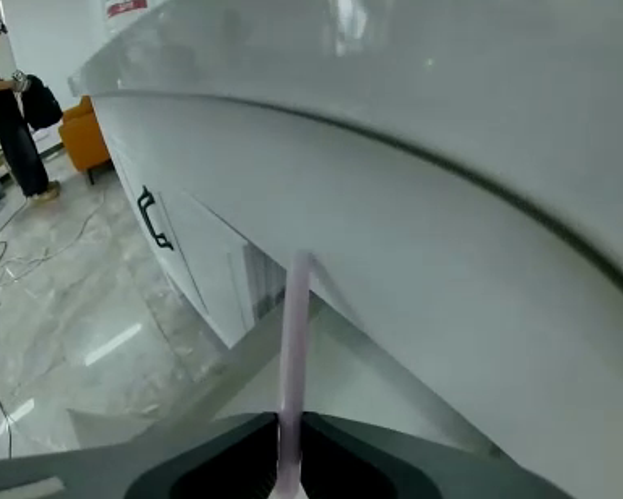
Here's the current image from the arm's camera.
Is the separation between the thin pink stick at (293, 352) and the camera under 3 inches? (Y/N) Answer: N.
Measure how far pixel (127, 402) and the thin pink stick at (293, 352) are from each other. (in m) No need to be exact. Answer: 0.87 meters.
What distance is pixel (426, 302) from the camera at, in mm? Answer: 83 millimeters.
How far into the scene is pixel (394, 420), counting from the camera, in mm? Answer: 187 millimeters.
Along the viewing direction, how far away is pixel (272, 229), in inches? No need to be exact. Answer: 5 inches.
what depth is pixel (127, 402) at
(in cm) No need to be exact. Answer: 57 centimeters.
